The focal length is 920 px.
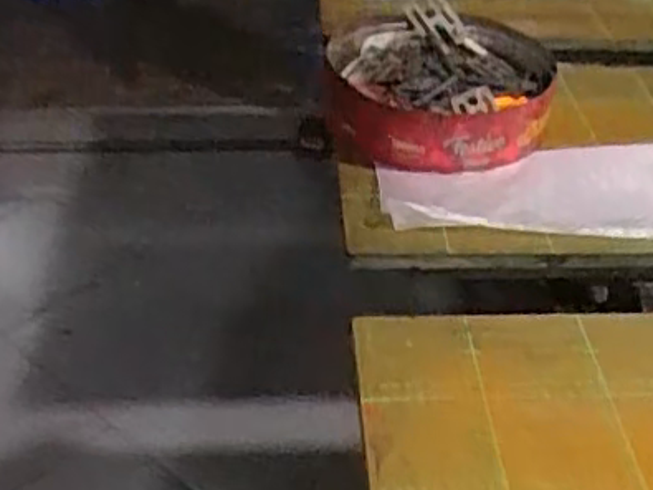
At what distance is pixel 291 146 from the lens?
2658mm

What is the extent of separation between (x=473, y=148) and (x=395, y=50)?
226 mm

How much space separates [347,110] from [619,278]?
14.00 inches

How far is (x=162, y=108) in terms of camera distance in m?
2.838

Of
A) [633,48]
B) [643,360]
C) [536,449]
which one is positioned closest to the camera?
[536,449]

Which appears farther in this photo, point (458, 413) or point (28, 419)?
point (28, 419)

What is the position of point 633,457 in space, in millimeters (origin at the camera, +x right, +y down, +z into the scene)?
(230, 159, 685)

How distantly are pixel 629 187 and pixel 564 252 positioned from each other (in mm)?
145

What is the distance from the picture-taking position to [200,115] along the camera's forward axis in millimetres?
2812

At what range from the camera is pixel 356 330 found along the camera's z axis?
79.6cm

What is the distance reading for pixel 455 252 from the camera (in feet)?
2.914

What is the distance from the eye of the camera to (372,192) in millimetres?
974

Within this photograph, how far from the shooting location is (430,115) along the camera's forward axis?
0.981 metres

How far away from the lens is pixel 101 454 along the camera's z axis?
1874 millimetres

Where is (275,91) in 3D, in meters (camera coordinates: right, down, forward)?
(-0.151, -0.453, 2.733)

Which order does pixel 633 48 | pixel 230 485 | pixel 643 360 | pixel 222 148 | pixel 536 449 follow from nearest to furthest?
pixel 536 449
pixel 643 360
pixel 633 48
pixel 230 485
pixel 222 148

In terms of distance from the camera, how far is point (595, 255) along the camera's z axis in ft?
2.932

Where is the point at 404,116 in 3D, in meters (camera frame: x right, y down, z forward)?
(0.083, -0.137, 0.984)

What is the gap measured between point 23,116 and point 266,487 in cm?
133.4

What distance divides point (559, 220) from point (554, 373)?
0.726ft

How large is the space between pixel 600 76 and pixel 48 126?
5.827 ft

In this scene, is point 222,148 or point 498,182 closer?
point 498,182

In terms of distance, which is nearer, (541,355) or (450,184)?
(541,355)
